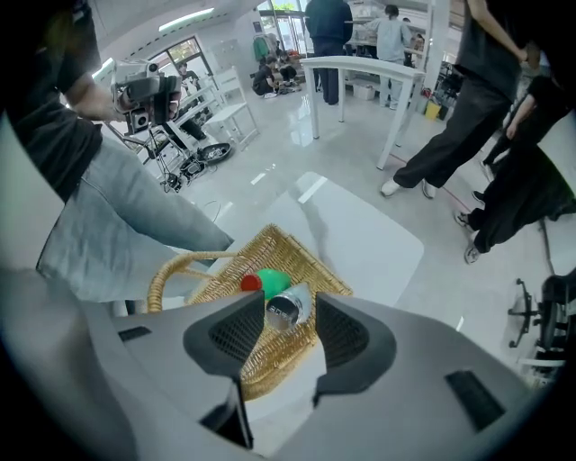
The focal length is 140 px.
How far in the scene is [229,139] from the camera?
166.5 centimetres

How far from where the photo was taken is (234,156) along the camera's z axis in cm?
142.7

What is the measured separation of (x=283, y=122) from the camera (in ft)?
5.025

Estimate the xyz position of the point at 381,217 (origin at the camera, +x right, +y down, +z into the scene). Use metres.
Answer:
(0.295, -0.033, 0.382)

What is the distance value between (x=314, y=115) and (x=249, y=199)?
97.4 centimetres

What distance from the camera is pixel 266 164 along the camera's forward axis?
1.234 metres

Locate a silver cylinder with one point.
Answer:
[285,308]

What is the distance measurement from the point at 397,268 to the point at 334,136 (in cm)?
141.1

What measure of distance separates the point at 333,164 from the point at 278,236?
1.102 m

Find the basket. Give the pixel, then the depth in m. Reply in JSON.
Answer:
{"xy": [269, 236], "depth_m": 0.209}

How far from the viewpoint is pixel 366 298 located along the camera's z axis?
12.07 inches

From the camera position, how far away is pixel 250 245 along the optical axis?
20.1cm

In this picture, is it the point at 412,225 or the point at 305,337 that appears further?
the point at 412,225

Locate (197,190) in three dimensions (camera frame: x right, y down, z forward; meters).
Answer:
(-1.039, -0.427, 1.342)

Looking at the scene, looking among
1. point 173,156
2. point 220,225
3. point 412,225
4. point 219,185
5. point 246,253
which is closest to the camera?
point 246,253

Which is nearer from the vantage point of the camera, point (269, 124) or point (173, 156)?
point (269, 124)

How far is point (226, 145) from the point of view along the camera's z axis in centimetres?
139.8

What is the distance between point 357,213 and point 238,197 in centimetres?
101.7

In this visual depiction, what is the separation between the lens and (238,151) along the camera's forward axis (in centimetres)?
144.6
